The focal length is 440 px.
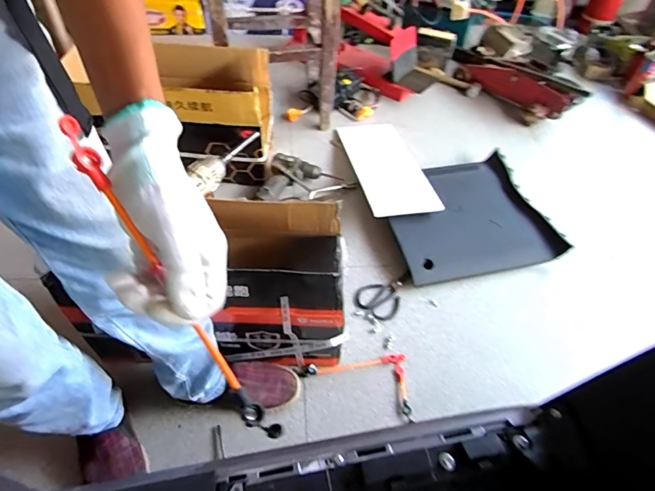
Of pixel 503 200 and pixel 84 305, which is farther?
pixel 503 200

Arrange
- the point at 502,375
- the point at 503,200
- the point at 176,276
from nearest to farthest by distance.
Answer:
the point at 176,276 < the point at 502,375 < the point at 503,200

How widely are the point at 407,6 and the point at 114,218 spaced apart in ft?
5.26

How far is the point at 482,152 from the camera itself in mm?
1376

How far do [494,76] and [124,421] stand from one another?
152.8 cm

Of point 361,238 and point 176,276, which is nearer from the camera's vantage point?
point 176,276

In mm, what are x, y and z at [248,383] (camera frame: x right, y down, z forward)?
(-145, 255, 808)

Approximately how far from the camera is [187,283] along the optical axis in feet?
0.87

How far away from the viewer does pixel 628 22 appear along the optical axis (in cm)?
188.3

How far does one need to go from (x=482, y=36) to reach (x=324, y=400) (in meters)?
1.51

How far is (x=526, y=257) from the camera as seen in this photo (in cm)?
104.9

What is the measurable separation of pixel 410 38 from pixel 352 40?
13.23 inches

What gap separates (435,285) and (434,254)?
0.07 m

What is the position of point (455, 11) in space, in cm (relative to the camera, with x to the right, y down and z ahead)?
(47.8, -87.5, 163.6)

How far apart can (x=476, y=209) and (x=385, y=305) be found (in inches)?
14.77

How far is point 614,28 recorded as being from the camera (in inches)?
67.28

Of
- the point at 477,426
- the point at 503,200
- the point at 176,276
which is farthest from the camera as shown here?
the point at 503,200

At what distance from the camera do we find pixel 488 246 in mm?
1066

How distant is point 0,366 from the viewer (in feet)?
1.38

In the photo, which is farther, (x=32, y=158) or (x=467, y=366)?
(x=467, y=366)

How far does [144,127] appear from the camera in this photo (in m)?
0.28

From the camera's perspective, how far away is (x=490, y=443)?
49.4 centimetres

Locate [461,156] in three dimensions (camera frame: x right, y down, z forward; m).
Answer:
(0.426, -0.282, 1.391)
